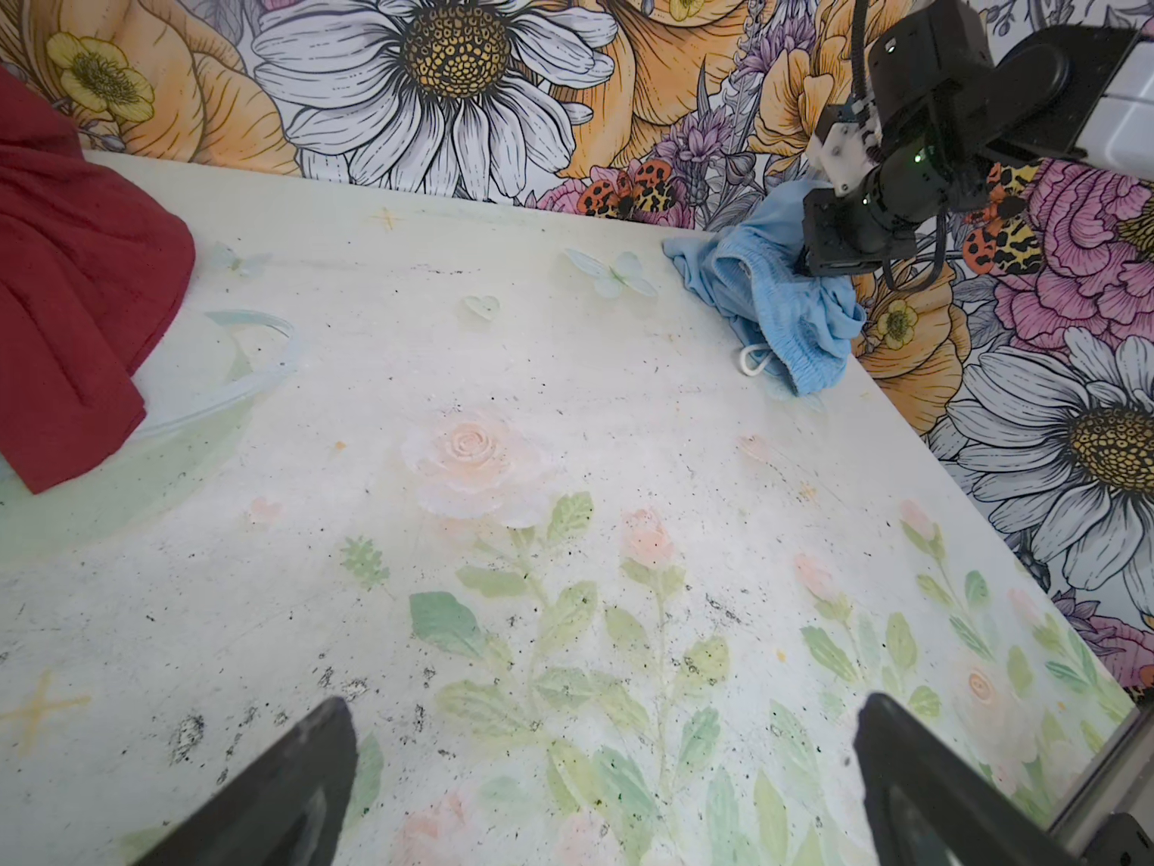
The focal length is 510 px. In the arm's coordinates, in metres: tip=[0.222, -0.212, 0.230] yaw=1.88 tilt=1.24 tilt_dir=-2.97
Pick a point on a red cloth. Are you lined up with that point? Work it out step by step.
Red cloth: at (45, 256)
Where the gripper would land if lowered vertically: (439, 863)
Offset right in the image ≈ -0.283 m
Offset up in the image ≈ 0.247 m
Image right, in the arm's axes = (cos(yaw), sin(yaw)) = (cos(1.88), sin(1.88)) = (-0.304, 0.953)
Image up, in the arm's axes = (-sin(yaw), cos(yaw)) = (-0.953, -0.304)
Move = offset right × image right + offset up × image up = -0.283 × (-0.304, 0.953) + 0.247 × (-0.953, -0.304) = (-0.149, -0.345) m
Goal = tip + move = (0.222, -0.212) + (-0.149, -0.345) = (0.073, -0.557) m
Length of the move = √((-0.149)² + (-0.345)²) = 0.376 m
Lined up (within 0.02 m)? 0.376 ≥ 0.02, so no
